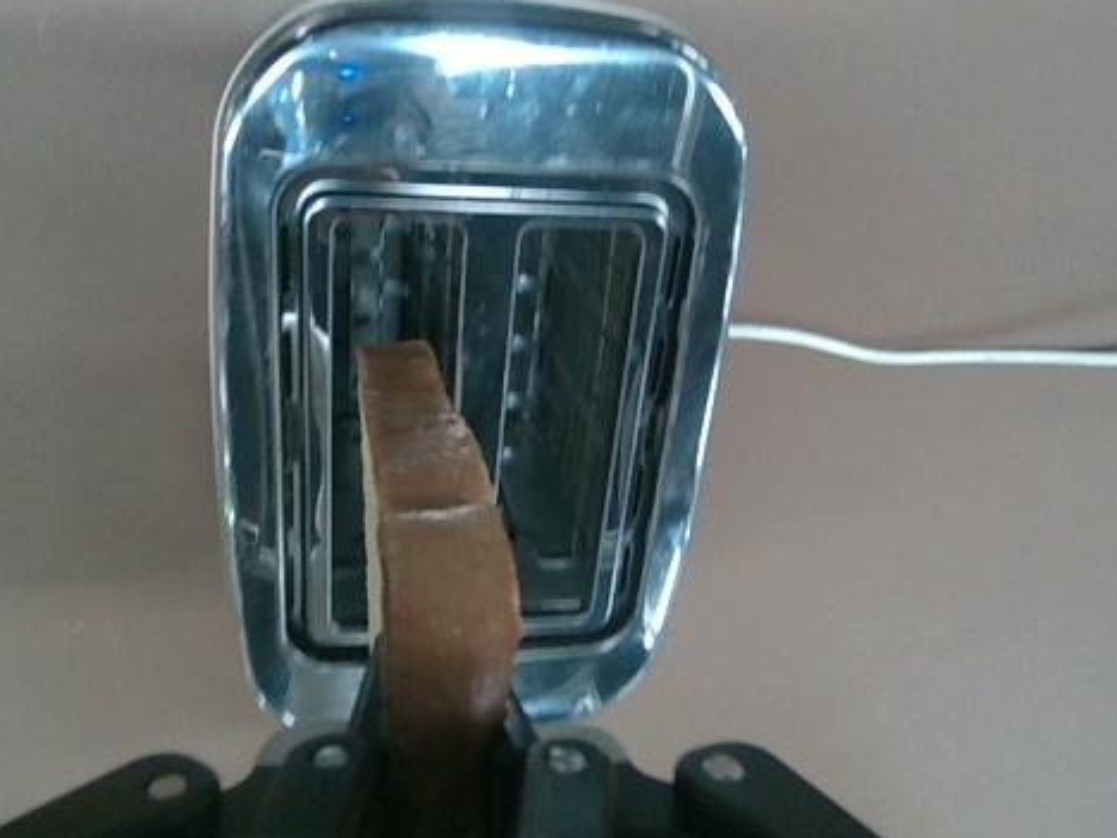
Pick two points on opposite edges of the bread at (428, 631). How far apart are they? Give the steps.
True size: about 2.0 cm
Endpoints: (373, 635), (521, 626)
Size in the image = sqrt((521 - 373)^2 + (635 - 626)^2) = 148 px
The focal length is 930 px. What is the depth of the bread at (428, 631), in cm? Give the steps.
Depth = focal length * true size / size in the image = 930 * 2.0 / 148 = 12.6 cm
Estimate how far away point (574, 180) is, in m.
0.26
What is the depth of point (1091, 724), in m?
0.68
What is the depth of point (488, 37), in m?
0.24
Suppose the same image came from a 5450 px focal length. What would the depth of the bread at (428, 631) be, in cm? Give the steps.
Depth = focal length * true size / size in the image = 5450 * 2.0 / 148 = 73.6 cm
